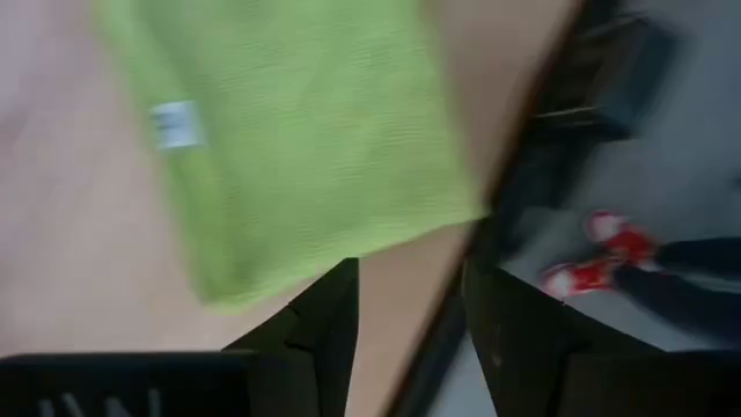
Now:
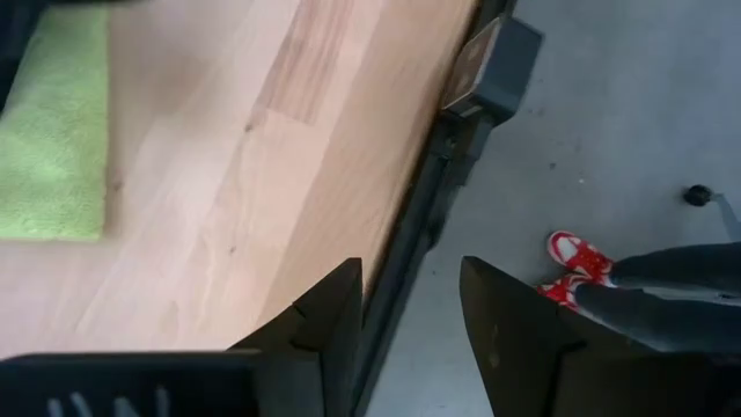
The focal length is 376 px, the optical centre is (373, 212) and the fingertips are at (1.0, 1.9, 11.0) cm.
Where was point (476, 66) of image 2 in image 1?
[596, 76]
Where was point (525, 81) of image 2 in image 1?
[647, 93]
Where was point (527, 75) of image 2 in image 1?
[651, 87]
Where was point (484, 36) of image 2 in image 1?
[611, 38]
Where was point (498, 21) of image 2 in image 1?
[637, 23]
